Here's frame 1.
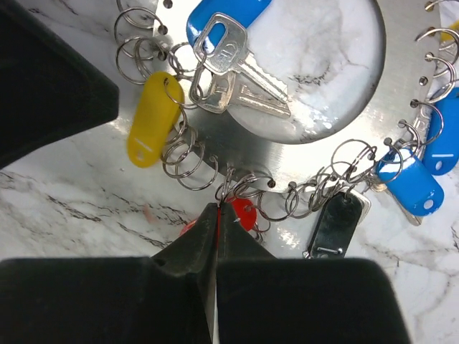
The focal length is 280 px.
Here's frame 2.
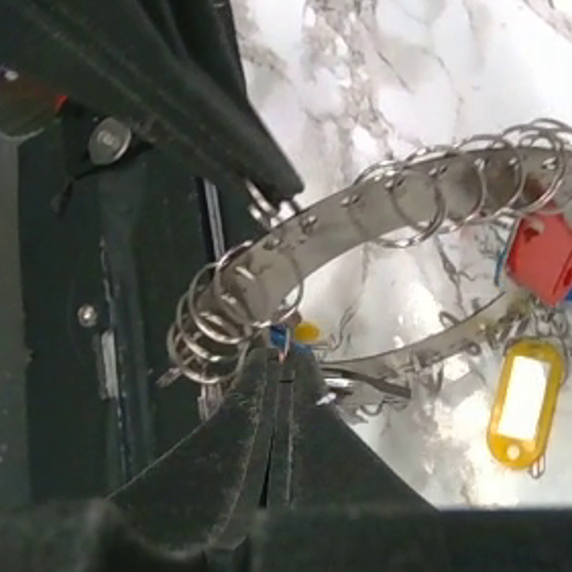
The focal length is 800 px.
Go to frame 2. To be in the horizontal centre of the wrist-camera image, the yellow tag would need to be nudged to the left.
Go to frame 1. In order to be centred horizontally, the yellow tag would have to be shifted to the right.
